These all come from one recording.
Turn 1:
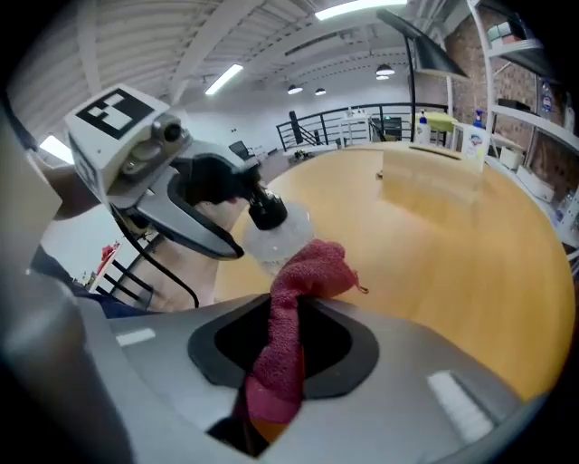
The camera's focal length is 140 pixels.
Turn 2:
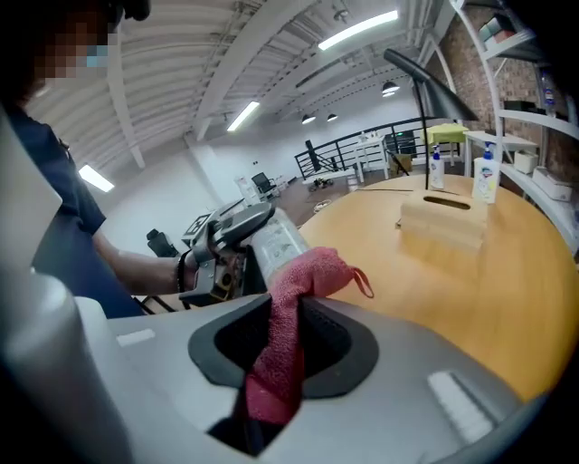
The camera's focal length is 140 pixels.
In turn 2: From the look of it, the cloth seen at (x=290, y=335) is 2.7 inches from the camera.
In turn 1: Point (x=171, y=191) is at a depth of 3.4 inches.
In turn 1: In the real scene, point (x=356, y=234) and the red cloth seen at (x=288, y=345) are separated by 8.1 inches, point to point.
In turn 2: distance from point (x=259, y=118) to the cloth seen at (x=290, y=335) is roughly 229.3 inches
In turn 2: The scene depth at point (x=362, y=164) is 109.5 inches.
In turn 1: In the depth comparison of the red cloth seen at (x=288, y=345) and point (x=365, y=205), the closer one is the red cloth seen at (x=288, y=345).
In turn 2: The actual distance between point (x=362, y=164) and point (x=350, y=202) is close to 115.0 inches.
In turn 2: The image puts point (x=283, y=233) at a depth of 6.0 inches.
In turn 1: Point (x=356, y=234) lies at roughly 8.6 inches from the camera.
